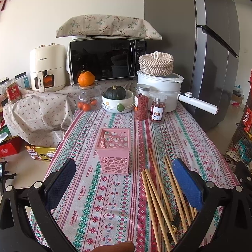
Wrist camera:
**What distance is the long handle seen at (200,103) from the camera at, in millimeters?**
471 millimeters

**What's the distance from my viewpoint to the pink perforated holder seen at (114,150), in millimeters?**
247 millimeters

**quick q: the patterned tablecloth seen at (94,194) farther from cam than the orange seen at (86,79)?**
no

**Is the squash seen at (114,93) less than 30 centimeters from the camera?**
no

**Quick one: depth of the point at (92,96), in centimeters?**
57.5 centimeters

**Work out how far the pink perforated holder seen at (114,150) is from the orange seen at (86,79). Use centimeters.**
39.9 centimeters

